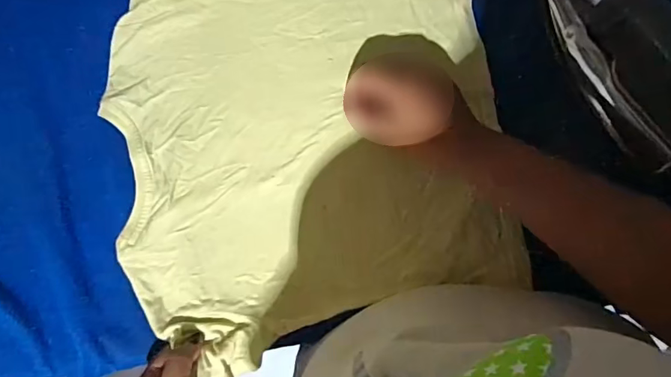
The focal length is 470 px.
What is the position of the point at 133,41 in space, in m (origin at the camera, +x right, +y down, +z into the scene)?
(-0.198, -0.144, 0.443)

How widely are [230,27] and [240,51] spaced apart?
25 mm

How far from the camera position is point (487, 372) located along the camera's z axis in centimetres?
20.8

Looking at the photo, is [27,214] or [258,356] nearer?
[258,356]

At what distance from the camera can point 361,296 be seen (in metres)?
0.416

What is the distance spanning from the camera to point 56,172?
0.463m

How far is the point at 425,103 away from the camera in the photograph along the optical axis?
1.228 ft

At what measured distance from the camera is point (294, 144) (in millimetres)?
426

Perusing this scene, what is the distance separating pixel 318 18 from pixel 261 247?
0.220 m

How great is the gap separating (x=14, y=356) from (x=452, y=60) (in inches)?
19.88

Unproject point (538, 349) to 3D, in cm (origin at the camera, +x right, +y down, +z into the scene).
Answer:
(8.6, 6.8, 20.4)

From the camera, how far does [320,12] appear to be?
1.399 ft

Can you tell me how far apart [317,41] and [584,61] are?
24.4 cm

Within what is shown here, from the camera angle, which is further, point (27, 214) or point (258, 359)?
point (27, 214)

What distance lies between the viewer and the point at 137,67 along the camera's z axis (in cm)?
44.6

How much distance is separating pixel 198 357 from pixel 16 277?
0.667ft

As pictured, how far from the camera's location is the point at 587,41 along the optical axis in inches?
16.27

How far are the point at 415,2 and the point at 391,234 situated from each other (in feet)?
0.709

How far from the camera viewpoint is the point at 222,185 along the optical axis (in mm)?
438

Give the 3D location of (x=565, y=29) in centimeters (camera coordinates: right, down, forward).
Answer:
(21.0, -14.7, 42.0)
